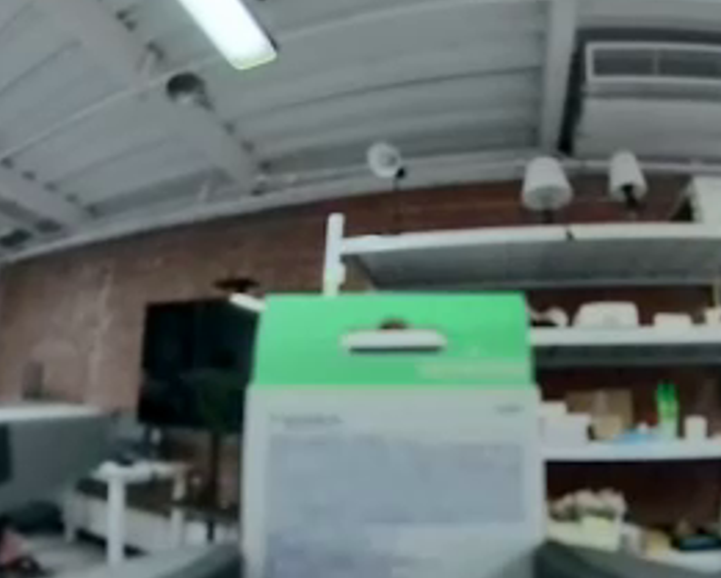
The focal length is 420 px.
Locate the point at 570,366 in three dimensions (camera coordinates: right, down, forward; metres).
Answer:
(1.070, 0.376, 1.939)

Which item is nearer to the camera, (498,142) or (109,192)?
(498,142)

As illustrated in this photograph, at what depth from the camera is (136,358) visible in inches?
116.40

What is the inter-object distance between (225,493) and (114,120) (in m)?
2.566

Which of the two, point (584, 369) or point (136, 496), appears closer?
point (584, 369)

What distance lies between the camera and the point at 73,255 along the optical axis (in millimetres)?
3659

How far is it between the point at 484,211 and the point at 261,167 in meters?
1.698

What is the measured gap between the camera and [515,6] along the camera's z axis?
170.4 centimetres

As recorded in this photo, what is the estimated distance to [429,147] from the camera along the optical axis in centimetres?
278.6

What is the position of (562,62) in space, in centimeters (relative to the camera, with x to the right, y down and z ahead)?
(92.4, -108.6, 174.2)

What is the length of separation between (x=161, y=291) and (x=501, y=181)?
254.7 cm

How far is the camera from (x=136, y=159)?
3.009 meters

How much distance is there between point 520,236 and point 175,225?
2.696 meters

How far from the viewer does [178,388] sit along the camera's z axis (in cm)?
214.9

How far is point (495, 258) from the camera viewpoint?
184.7 centimetres

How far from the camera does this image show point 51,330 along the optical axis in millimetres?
3463

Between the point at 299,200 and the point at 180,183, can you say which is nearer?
the point at 299,200

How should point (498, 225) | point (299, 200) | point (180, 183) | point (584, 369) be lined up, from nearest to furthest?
point (584, 369) < point (498, 225) < point (299, 200) < point (180, 183)

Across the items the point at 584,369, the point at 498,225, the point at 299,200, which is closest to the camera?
the point at 584,369

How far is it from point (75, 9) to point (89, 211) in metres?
2.650

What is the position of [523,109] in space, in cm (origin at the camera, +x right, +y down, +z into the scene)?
(95.6, -109.2, 232.6)

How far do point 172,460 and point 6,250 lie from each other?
355.2 cm

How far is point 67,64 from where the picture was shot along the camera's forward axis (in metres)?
2.061
